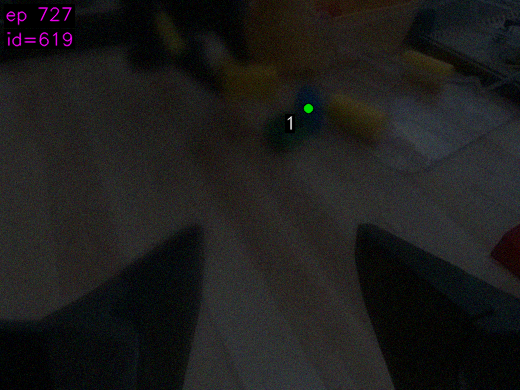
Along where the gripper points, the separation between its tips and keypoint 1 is 31 cm.
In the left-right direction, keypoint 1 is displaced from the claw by 6 cm right.
